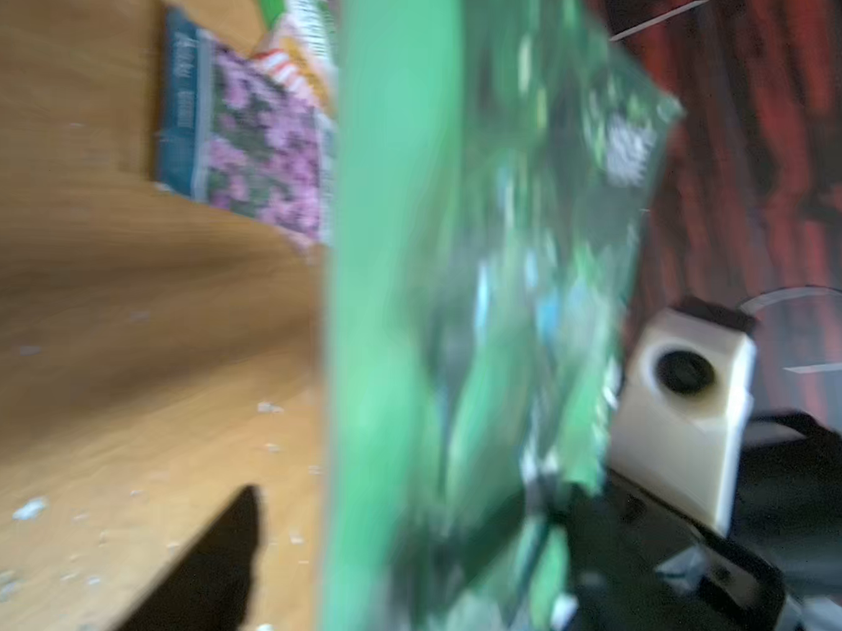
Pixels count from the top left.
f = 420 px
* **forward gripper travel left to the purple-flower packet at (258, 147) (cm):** 23.2
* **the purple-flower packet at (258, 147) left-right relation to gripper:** left
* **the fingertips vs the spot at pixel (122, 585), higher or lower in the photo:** higher
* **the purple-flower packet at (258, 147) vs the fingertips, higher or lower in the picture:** higher
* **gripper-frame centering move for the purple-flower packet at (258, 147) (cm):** 10.1 left / 2.6 up
